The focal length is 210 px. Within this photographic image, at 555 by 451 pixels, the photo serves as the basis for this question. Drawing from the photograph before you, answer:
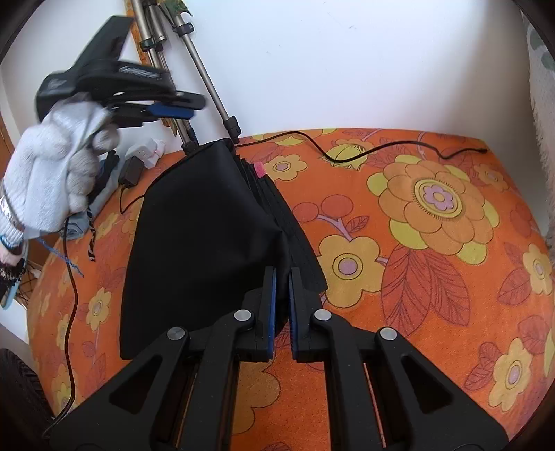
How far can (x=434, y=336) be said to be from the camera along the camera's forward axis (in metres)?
0.12

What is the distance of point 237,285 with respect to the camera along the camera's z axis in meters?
0.16

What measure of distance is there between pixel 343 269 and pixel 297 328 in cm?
12.5

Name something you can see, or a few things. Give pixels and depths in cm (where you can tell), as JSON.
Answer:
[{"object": "orange floral bedspread", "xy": [433, 313], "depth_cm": 12.9}, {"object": "black cable", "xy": [364, 153]}, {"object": "black pants", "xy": [208, 235]}, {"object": "pink tag", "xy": [259, 169]}, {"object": "tripod legs", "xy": [205, 80], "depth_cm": 31.2}]

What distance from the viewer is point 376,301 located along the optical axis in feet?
0.51

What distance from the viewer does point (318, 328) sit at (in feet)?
0.24

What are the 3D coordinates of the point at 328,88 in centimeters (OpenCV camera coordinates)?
(8.8, -23.4, 31.7)

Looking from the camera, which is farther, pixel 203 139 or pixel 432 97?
pixel 203 139

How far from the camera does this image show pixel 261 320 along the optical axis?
78mm

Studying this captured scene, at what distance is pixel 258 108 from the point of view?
0.37 m

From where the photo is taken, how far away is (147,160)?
0.43 meters

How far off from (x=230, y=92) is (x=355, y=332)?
42.1cm

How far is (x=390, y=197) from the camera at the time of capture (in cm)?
23.0

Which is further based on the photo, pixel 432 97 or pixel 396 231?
pixel 432 97

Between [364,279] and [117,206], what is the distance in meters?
0.49

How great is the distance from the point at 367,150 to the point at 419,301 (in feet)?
0.81

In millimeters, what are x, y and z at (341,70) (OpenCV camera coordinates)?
(106, -255, 284)

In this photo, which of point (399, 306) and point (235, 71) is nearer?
point (399, 306)
